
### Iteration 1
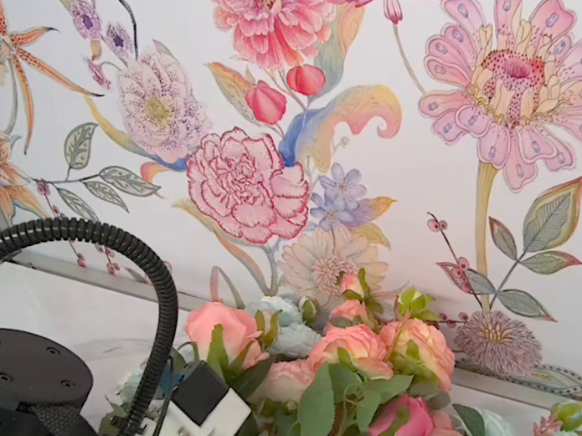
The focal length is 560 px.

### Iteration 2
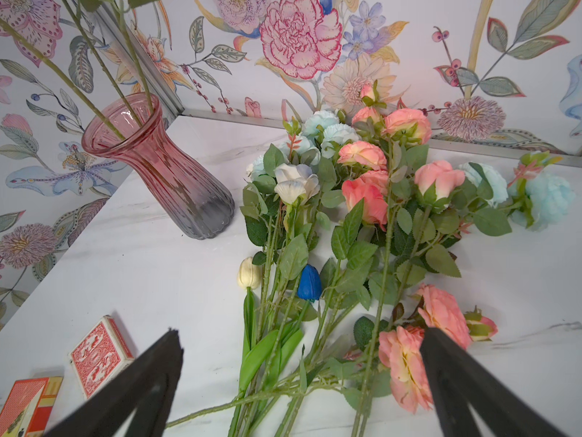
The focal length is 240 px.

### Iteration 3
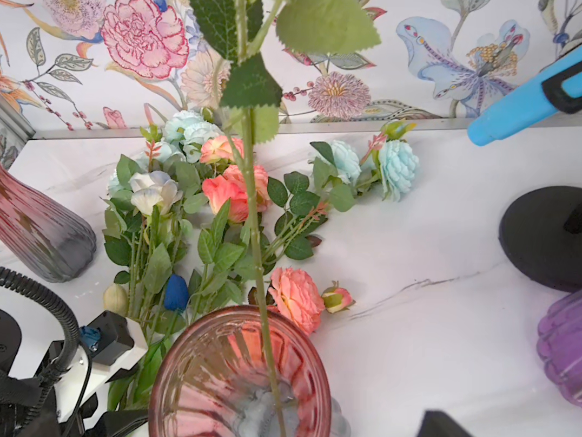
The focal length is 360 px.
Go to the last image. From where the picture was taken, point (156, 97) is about 0.634 meters away.
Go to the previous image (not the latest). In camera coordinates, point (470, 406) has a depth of 0.072 meters.
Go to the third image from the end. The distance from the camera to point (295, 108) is 0.546 meters.
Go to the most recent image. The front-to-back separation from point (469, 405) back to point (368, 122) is 0.233 meters.
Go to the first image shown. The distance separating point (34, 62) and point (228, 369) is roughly 0.425 meters.
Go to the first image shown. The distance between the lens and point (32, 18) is 0.667 meters.
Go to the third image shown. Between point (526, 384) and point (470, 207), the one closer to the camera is point (526, 384).
